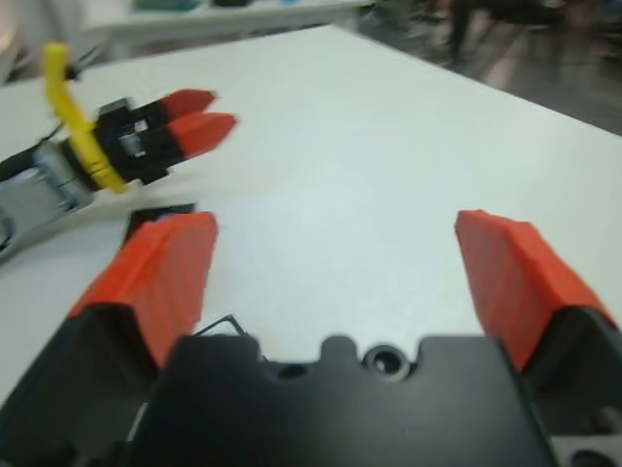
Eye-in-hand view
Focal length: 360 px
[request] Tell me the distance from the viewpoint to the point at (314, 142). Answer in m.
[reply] 0.452m
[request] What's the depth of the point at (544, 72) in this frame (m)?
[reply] 2.630m
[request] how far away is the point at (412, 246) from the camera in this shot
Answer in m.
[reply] 0.309m
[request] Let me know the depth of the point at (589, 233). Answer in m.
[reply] 0.315m
